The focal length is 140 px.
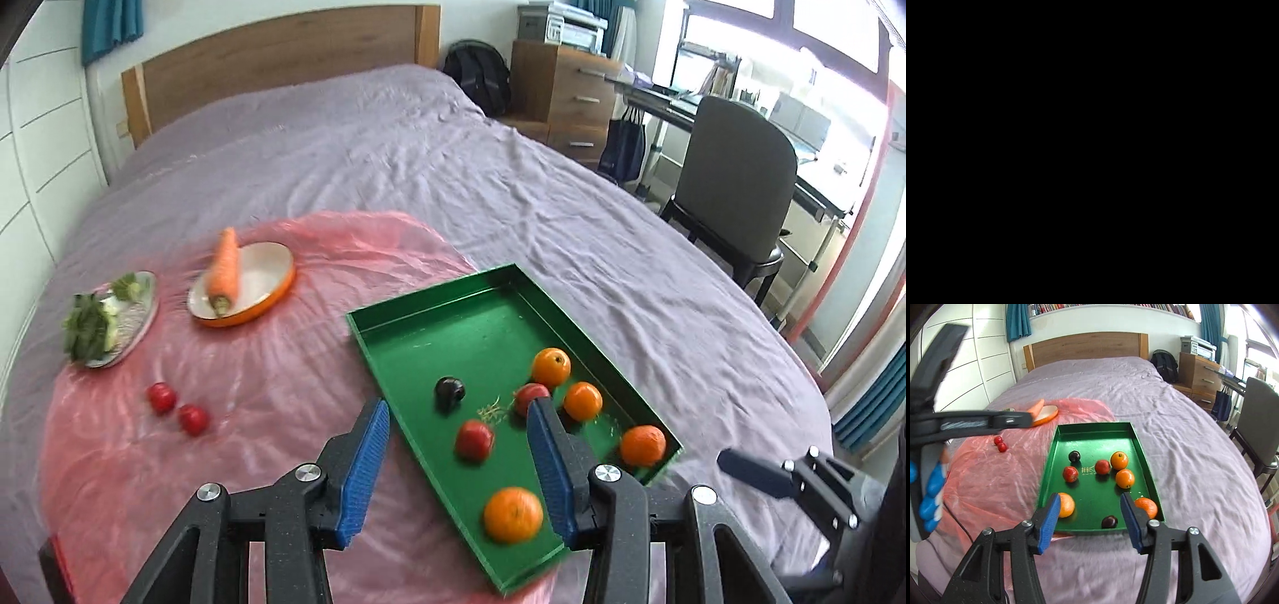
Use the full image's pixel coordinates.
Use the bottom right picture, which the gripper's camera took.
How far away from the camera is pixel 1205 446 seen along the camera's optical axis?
1.057ft

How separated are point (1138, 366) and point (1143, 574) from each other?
1489 mm

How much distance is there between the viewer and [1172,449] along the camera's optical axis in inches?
13.07

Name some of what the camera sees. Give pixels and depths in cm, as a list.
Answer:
- green tray [1094, 438]: 40.3 cm

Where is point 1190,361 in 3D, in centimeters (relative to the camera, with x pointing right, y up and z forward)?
(113.1, 110.1, 100.3)

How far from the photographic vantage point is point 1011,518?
0.237m

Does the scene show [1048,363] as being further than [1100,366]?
Yes

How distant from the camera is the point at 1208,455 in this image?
0.971ft

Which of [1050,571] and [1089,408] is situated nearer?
[1050,571]

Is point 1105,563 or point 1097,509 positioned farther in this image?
point 1097,509

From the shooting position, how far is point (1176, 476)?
10.66 inches

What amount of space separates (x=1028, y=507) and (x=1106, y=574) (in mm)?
192

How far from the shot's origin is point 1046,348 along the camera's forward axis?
52.59 inches

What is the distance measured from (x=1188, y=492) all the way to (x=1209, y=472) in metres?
0.100

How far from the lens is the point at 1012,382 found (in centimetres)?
160.2

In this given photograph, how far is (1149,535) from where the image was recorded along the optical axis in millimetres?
67

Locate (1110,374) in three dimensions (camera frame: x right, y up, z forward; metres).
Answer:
(0.164, 0.685, 1.005)

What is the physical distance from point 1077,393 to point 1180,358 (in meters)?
1.591
